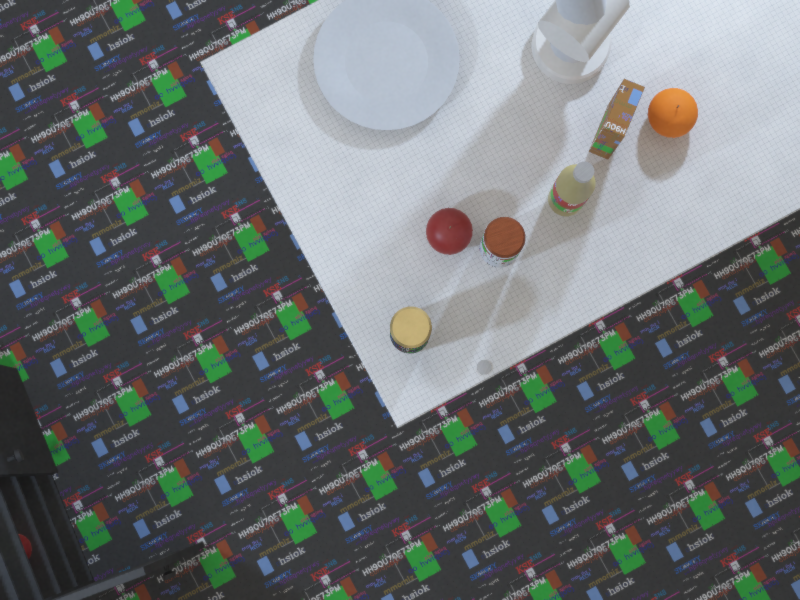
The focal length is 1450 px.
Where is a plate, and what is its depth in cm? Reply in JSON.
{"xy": [386, 61], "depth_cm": 243.5}
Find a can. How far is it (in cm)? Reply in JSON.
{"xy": [410, 329], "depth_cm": 226.7}
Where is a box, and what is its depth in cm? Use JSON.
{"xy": [616, 119], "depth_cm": 225.5}
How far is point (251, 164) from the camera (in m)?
3.277
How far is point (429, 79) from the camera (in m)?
2.429
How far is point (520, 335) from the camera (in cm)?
239.0
